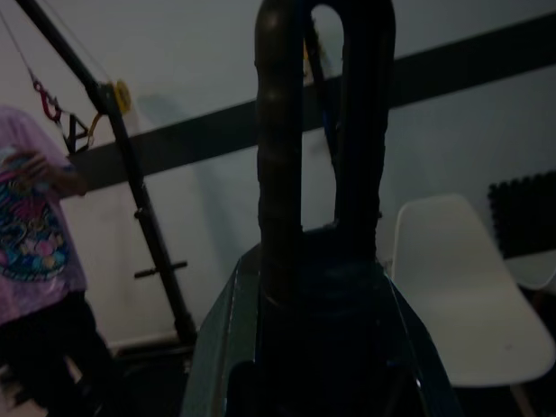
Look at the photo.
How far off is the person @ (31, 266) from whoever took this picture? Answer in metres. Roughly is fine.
1.2 m
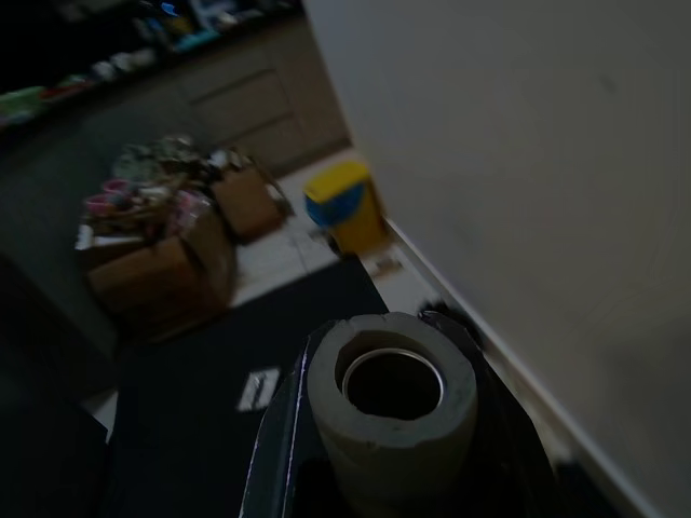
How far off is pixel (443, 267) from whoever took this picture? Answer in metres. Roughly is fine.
1.2 m
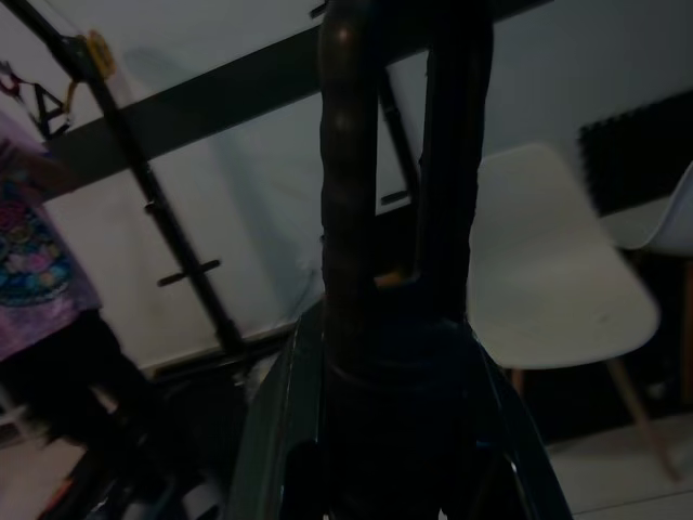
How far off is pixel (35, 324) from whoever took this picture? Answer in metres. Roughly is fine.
1.2 m
